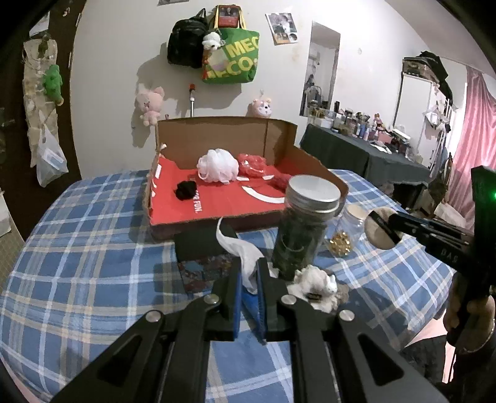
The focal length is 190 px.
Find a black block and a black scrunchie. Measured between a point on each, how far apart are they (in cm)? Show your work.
Black block: at (198, 245), depth ≈ 18.7 cm
Black scrunchie: at (186, 189), depth ≈ 34.6 cm
Difference across the image ≈ 10.4 cm
Depth difference = 34.6 − 18.7 = 15.9 cm
Distance = √(difference across the image² + depth difference²) = √(10.4² + 15.9²) = 19.0 cm
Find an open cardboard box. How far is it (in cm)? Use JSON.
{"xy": [217, 136], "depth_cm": 44.9}
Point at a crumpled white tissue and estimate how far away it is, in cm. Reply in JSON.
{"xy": [242, 251], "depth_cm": 13.8}
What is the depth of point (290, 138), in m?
0.50
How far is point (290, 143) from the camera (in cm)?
50.5
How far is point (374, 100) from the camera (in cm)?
133.9
